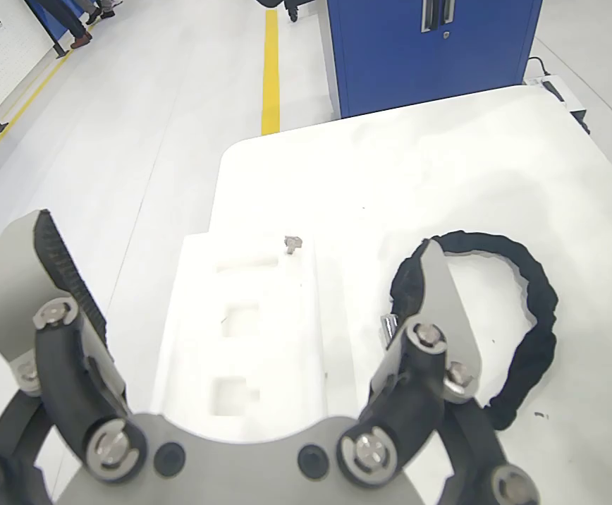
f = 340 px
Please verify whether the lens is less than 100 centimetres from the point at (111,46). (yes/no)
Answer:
no
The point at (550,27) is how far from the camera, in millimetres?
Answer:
approximately 1741 millimetres
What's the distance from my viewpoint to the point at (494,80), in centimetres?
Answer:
approximately 120.9 centimetres
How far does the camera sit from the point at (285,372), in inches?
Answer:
approximately 15.4 inches
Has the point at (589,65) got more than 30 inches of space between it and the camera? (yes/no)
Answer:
yes
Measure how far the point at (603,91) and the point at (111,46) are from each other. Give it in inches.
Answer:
approximately 154.3 inches
